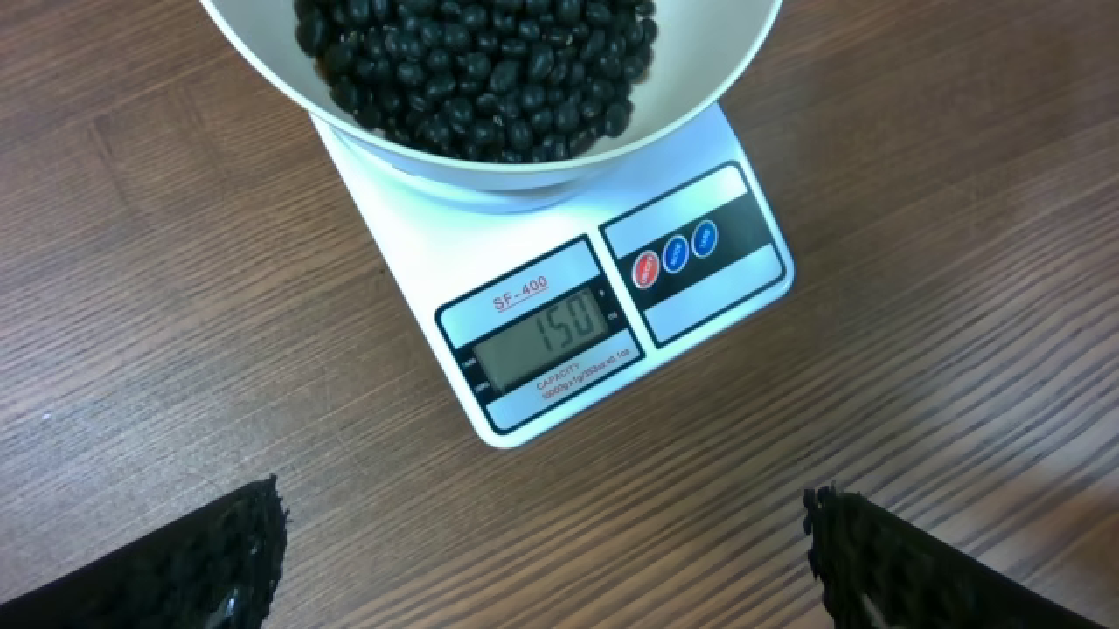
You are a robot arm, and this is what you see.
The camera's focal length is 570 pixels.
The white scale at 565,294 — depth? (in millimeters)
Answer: About 225 millimeters.
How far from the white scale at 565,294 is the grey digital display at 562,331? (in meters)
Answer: It comes to 0.015 meters.
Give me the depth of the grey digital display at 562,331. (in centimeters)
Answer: About 22.5 centimeters from the camera.
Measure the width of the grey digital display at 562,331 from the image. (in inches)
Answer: Close to 0.8 inches.
